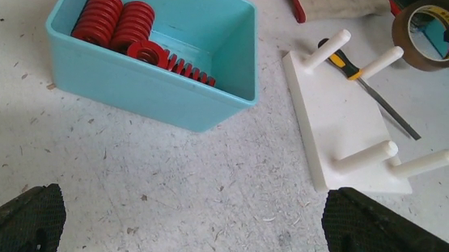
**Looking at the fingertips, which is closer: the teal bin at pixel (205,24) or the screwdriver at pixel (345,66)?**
teal bin

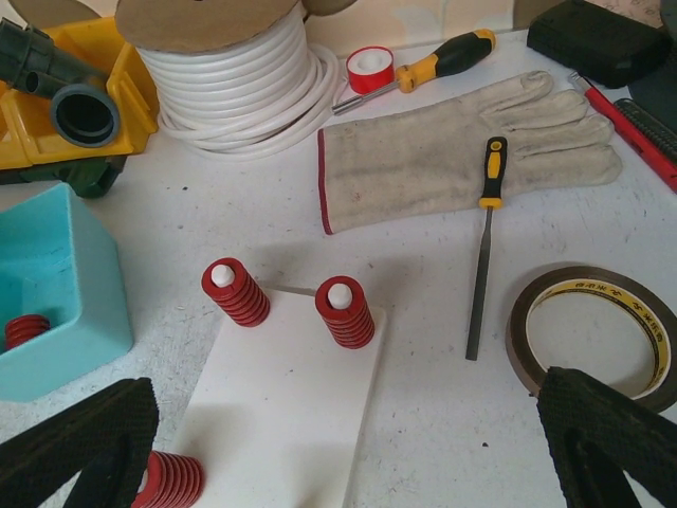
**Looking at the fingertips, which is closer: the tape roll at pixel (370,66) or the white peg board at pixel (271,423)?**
white peg board

